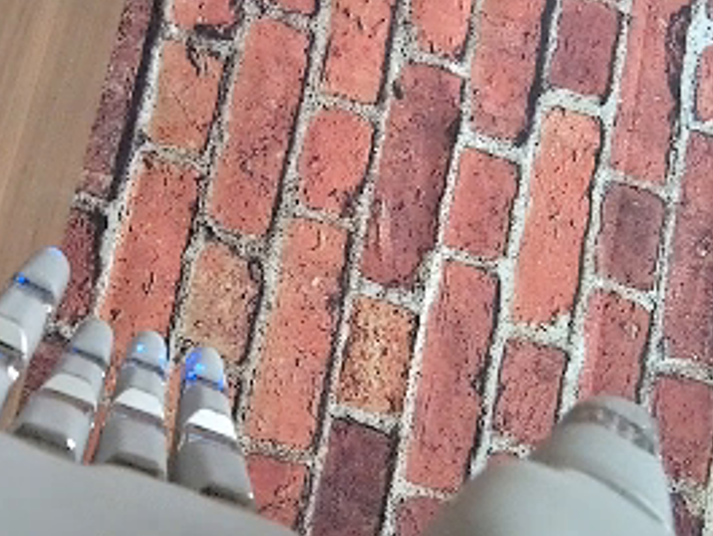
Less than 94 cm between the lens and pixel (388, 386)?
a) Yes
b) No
a
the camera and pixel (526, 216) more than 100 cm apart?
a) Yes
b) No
b
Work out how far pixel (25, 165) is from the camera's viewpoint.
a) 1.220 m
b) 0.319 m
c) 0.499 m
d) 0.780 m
b
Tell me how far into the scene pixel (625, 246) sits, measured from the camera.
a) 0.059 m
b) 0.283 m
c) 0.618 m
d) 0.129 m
c
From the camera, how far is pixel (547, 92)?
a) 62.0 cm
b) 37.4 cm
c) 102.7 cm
a
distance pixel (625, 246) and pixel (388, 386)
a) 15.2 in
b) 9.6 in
b
